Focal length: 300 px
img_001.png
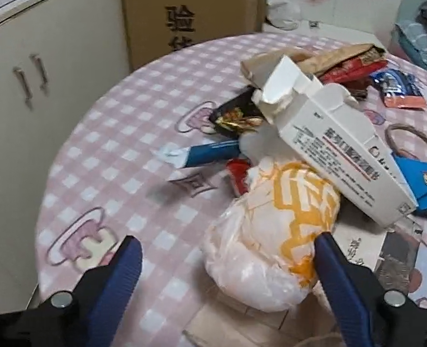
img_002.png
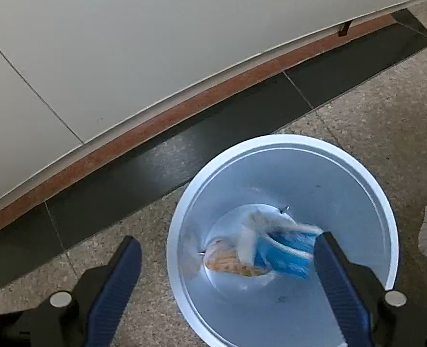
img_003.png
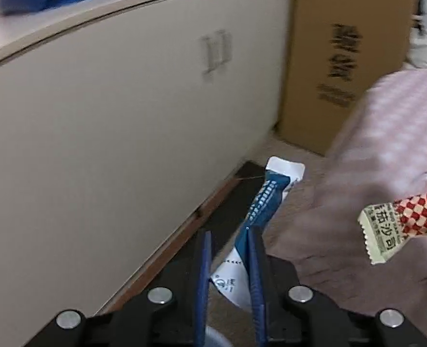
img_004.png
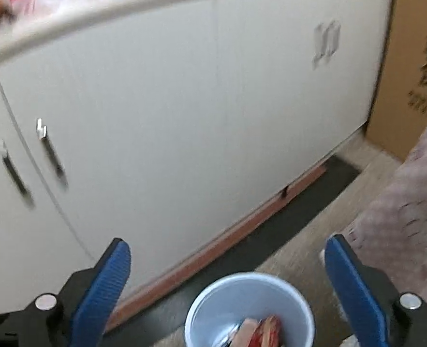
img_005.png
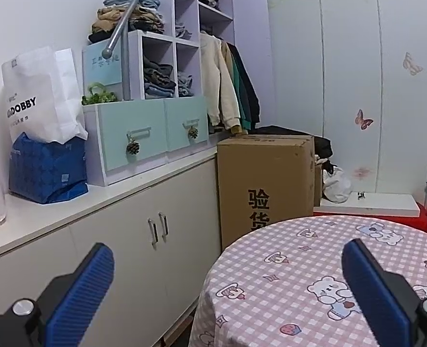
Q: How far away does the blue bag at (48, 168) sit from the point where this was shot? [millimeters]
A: 850 mm
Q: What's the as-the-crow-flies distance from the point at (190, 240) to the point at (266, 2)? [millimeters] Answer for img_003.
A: 837 mm
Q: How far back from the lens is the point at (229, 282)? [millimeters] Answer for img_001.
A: 114 mm
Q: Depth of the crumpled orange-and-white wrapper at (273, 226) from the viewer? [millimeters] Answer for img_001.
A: 117 mm
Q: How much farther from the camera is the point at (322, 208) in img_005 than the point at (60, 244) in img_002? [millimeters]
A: 1166 mm
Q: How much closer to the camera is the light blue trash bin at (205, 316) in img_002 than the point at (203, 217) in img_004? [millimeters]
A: 520 mm
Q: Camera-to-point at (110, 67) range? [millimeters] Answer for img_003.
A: 480 mm
